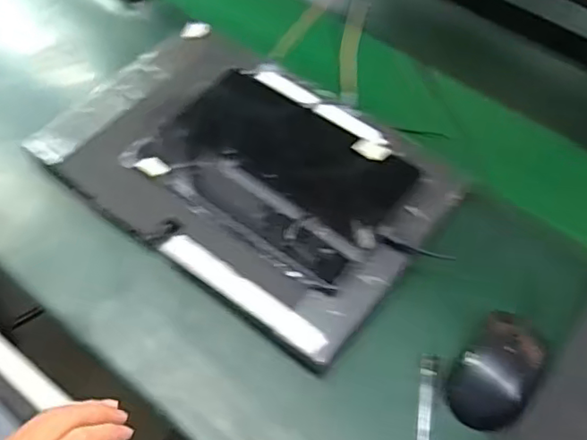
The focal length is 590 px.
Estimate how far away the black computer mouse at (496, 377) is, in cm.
50.0
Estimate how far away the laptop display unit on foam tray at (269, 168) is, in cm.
60.4
